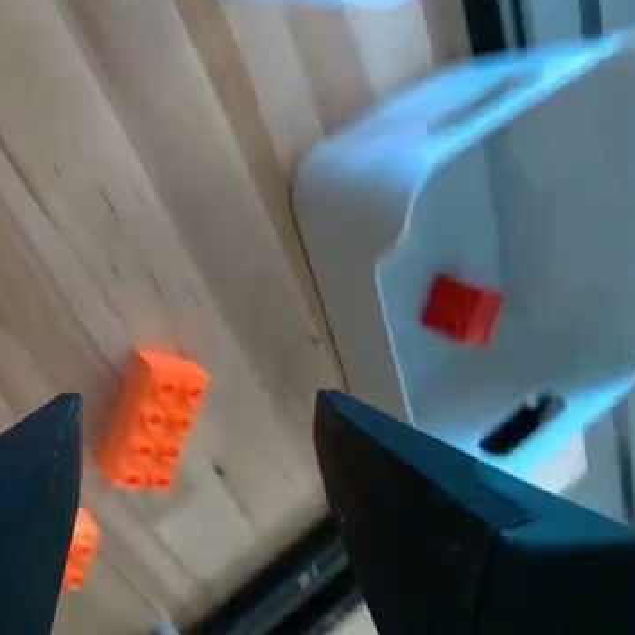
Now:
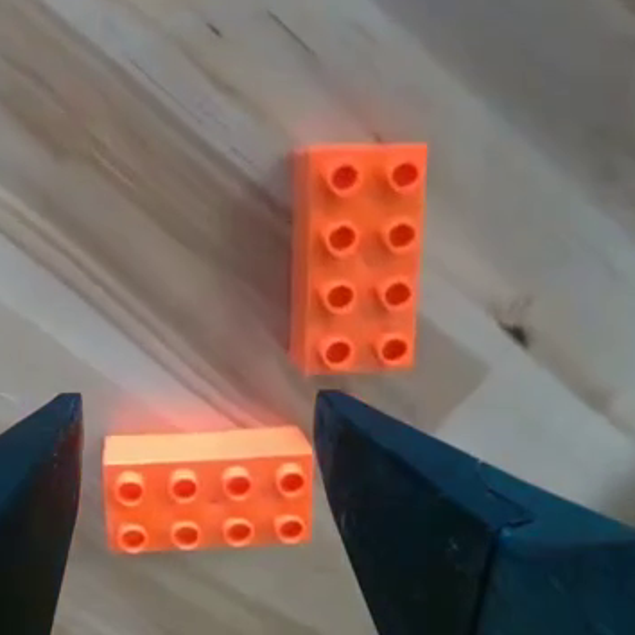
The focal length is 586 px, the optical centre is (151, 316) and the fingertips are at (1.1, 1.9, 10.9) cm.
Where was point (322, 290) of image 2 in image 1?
[136, 445]
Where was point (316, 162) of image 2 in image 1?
[155, 373]
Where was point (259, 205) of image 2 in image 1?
[108, 377]
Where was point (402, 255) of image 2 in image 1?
[181, 435]
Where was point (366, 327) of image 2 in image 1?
[151, 469]
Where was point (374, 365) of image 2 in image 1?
[148, 488]
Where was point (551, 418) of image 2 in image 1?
[221, 519]
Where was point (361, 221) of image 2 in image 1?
[166, 412]
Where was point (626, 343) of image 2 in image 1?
[266, 482]
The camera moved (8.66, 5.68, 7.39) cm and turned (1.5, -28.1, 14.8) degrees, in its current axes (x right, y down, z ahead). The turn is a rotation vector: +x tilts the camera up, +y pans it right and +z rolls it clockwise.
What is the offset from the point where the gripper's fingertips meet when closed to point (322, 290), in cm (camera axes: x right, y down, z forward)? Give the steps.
In image 1: (136, 445)
Lens distortion: small
With the camera's turn undone = (136, 445) rotated by (-1.5, 28.1, -14.8) degrees = (486, 438)
Parallax in x = 486 - 322 = 164 px
Pixels from centre = 486 - 151 = 335 px
Depth = (focal length × move right - pixels from centre × move ahead) / parallax = (586 × 8.66 - 335 × 7.39) / 164 = (5074.76 - 2475.65) / 164 = 2599.11 / 164 = 15.8 cm
Right of the camera = (x - centre x) × depth / focal length = (322 - 151) × 15.8 / 586 = 4.6 cm
Down from the camera = (y - centre y) × depth / focal length = (290 - 316) × 15.8 / 586 = -0.7 cm
From the fingertips = (right, down, depth) - fingertips = (4.6, -0.7, 15.8) - (1.1, 1.9, 10.9) = (3.5, -2.6, 4.9) cm
Would the fingertips close on that exact spot? no
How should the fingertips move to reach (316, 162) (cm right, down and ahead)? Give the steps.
In image 1: (155, 373)
Lens distortion: small
With the camera's turn undone = (155, 373) rotated by (-1.5, 28.1, -14.8) degrees = (486, 353)
Parallax in y = 353 - 162 = 191 px
Pixels from centre = 353 - 316 = 37 px
Depth = (focal length × move down - pixels from centre × move ahead) / parallax = (586 × 5.68 - 37 × 7.39) / 191 = (3328.48 - 273.43) / 191 = 3055.05 / 191 = 16.0 cm
Right of the camera = (x - centre x) × depth / focal length = (316 - 151) × 16.0 / 586 = 4.5 cm
Down from the camera = (y - centre y) × depth / focal length = (162 - 316) × 16.0 / 586 = -4.2 cm
From the fingertips = (right, down, depth) - fingertips = (4.5, -4.2, 16.0) - (1.1, 1.9, 10.9) = (3.4, -6.1, 5.1) cm
Would the fingertips close on that exact spot? no
